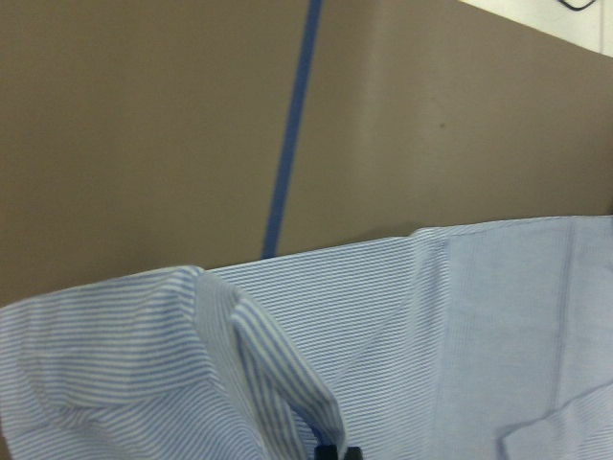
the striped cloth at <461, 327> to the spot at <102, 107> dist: 300 mm
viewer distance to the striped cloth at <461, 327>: 345 mm
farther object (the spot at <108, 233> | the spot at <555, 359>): the spot at <555, 359>
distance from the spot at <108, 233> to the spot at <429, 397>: 250 mm
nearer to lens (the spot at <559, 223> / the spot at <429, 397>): the spot at <429, 397>
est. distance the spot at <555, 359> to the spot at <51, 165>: 401 mm
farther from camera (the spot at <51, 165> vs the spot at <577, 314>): the spot at <577, 314>
